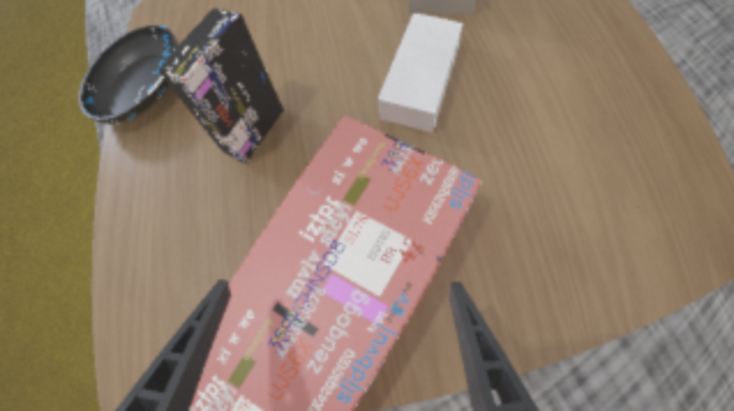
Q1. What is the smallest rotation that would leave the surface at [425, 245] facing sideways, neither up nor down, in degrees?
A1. approximately 90°

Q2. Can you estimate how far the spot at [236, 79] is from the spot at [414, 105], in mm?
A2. approximately 87 millimetres

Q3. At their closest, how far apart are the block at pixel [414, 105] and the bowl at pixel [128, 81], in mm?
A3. approximately 133 millimetres

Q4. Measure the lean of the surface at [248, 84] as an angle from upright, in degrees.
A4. approximately 0°

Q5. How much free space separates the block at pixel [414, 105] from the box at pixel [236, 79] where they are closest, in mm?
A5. approximately 55 millimetres

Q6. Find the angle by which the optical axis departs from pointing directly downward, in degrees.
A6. approximately 21°

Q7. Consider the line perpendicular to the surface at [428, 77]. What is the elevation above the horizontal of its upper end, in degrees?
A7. approximately 90°

